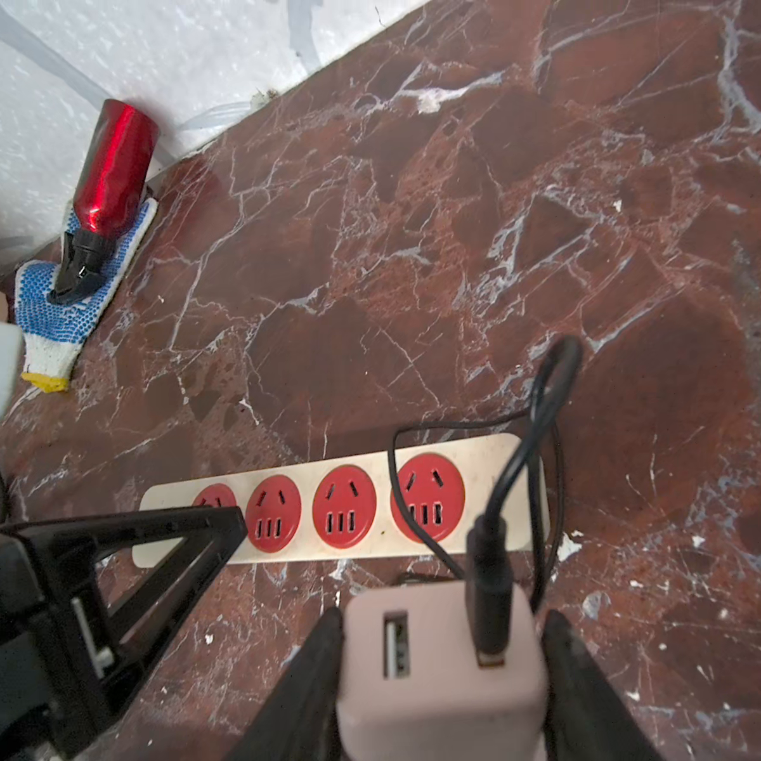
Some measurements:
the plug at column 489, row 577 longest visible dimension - 2.5 centimeters.
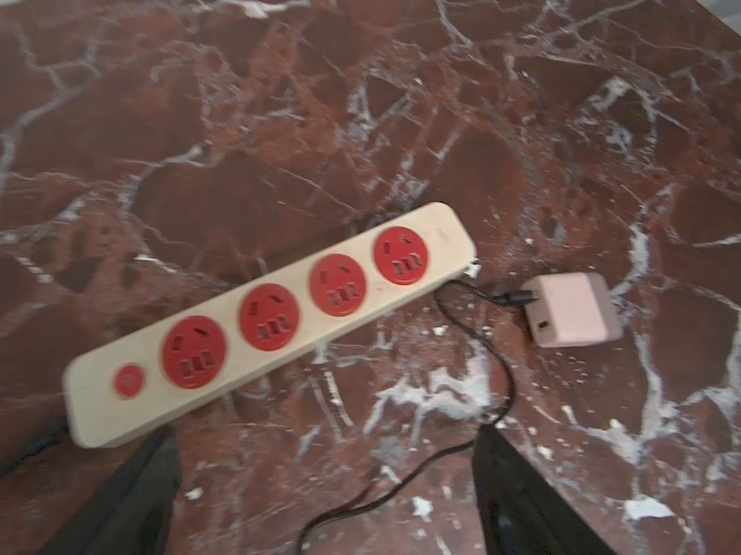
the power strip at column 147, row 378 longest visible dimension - 25.0 centimeters.
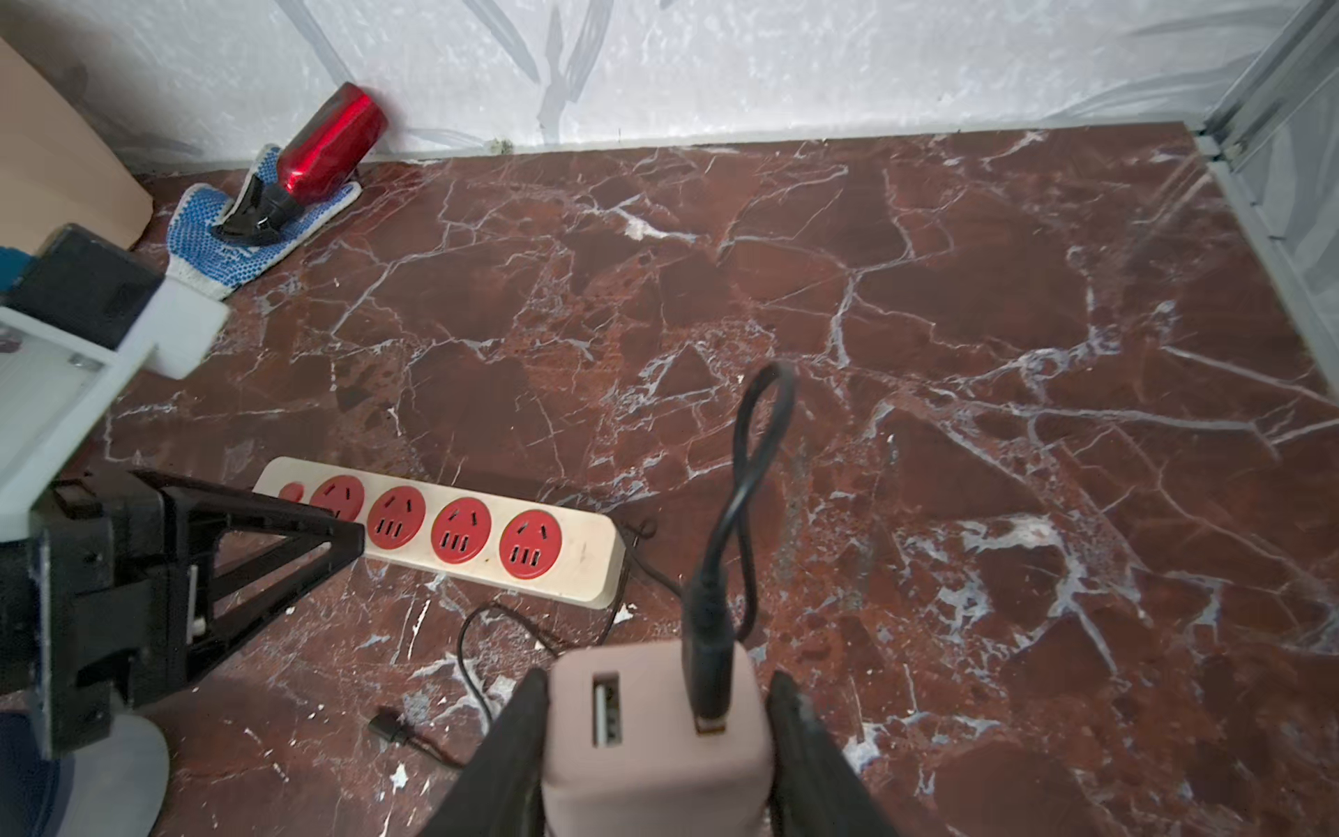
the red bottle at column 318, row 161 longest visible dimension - 18.2 centimeters.
